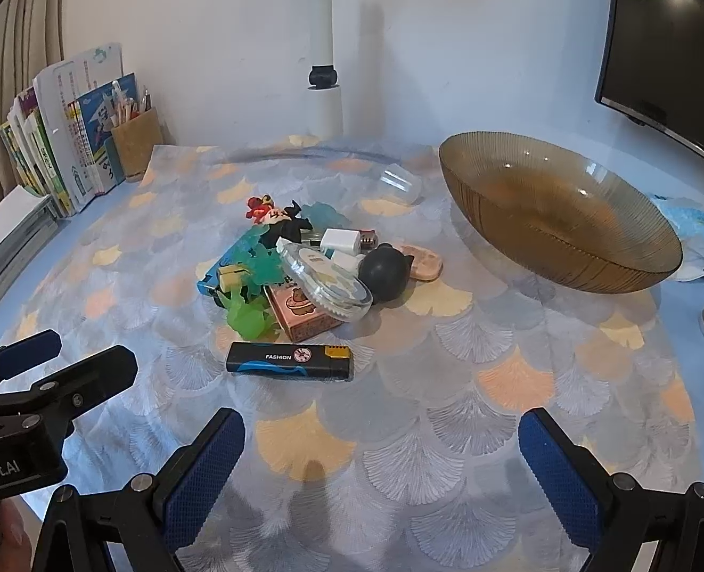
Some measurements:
> please estimate depth for the scallop-patterned cloth at x=482, y=419
(in inches)
7 in
> please estimate depth for the spot at pixel x=378, y=455
(in inches)
6 in
> please estimate depth for the spot at pixel x=212, y=198
(in inches)
15 in
> please estimate depth for the amber bowl at x=562, y=217
(in inches)
13 in
> please estimate depth for the spot at pixel x=543, y=326
(in inches)
9 in
